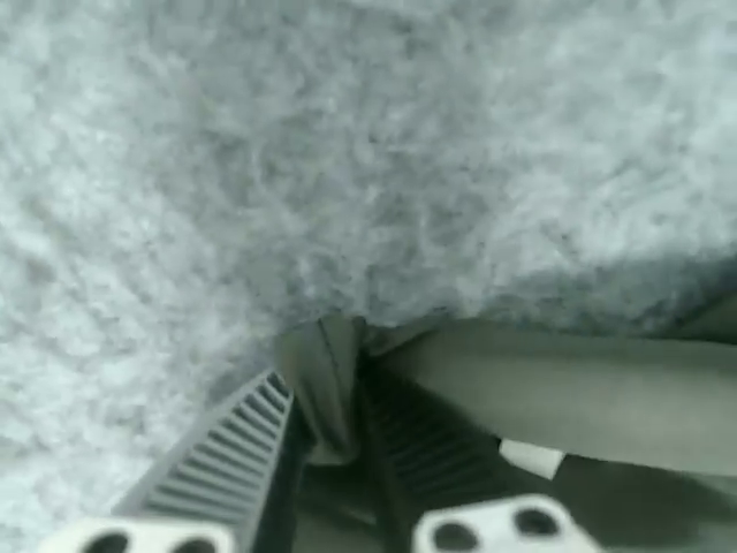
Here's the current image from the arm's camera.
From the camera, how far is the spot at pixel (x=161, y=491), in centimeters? Estimated at 8.4 cm.
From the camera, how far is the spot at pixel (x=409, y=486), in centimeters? Estimated at 8.7 cm.
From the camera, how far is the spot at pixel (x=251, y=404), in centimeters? Estimated at 10.6 cm.
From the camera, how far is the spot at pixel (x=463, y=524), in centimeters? Estimated at 7.3 cm.
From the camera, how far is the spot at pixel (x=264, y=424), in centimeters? Estimated at 10.0 cm.
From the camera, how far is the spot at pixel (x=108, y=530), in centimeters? Estimated at 7.3 cm.
